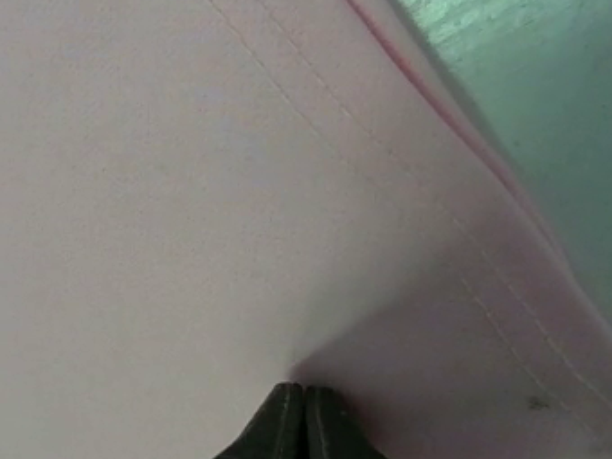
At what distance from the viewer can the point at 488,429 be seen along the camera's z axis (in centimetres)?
13.6

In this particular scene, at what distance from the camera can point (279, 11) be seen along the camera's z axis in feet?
0.38

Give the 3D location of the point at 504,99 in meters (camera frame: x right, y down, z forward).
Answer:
(0.030, -0.019, 0.110)

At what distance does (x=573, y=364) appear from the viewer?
124 millimetres

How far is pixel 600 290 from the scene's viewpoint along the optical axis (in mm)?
116

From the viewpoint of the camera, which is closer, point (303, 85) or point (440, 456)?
point (303, 85)

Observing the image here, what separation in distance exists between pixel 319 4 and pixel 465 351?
0.07 metres

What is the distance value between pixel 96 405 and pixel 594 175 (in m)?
0.13

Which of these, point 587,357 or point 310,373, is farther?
point 310,373

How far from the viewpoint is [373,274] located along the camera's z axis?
0.13 meters

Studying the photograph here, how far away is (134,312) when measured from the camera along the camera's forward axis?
6.10 inches

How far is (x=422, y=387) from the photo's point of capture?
0.14 metres

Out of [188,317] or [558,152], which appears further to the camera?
[188,317]

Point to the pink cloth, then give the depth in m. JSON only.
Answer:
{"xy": [6, 141], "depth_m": 0.148}

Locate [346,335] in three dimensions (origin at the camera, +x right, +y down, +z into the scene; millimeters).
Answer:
(8, 21, 139)

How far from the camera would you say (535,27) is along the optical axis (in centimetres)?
10.5

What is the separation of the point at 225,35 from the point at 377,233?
0.139 feet

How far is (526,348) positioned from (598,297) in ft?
0.05
